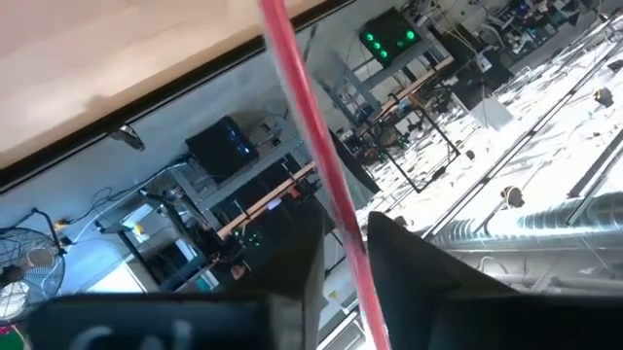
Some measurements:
| the surface at x=569, y=35 → the surface at x=421, y=228 length | 2.90 m |
| closer: the surface at x=561, y=259 or the surface at x=569, y=35 | the surface at x=561, y=259 |
| measured depth of the surface at x=421, y=228 | 3.95 m |
| closer one (the surface at x=437, y=103, the surface at x=67, y=192) | the surface at x=67, y=192 |
| distance from the surface at x=397, y=39 to the surface at x=437, y=103 | 1.02 m |
